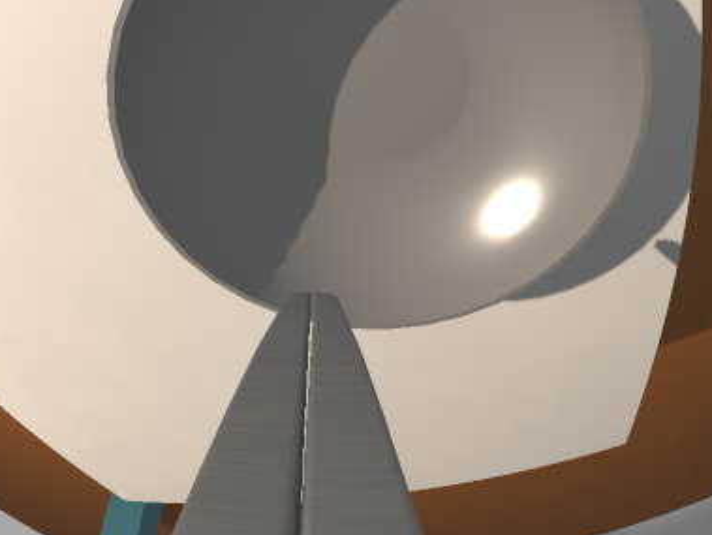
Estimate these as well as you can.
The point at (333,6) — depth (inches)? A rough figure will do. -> roughly 7 inches
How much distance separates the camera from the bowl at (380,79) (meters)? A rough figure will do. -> roughly 0.20 meters
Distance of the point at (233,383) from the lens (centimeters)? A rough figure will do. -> roughly 36 centimeters
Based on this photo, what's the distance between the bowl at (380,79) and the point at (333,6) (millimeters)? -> roughly 37 millimeters
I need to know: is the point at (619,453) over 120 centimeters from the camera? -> yep
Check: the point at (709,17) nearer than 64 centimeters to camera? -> nope
